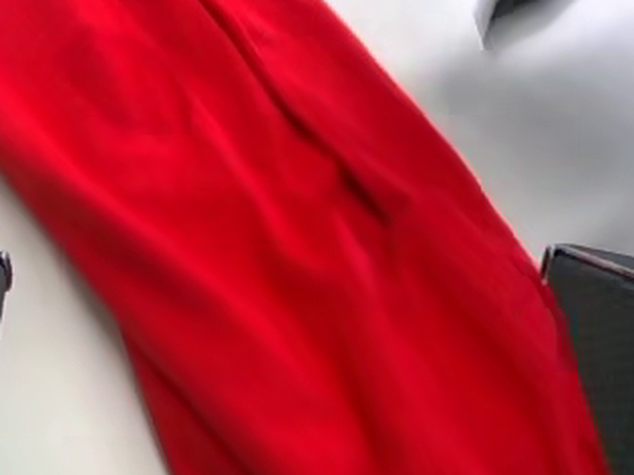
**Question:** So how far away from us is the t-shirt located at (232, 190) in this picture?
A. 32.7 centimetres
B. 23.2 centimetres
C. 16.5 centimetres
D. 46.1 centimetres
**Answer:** B

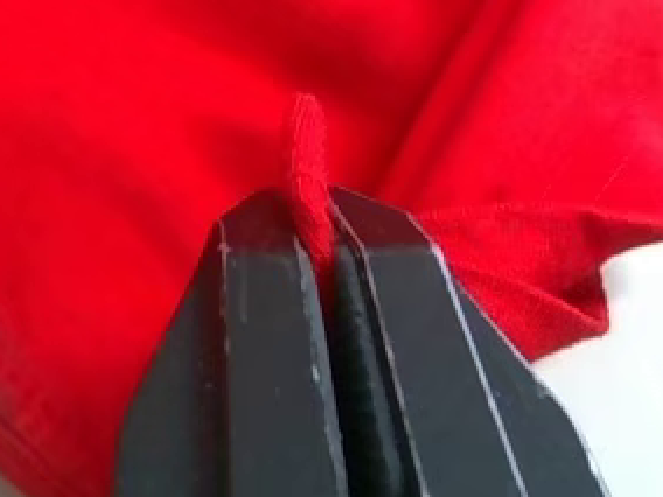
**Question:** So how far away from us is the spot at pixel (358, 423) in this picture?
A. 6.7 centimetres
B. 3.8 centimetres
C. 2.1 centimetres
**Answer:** A

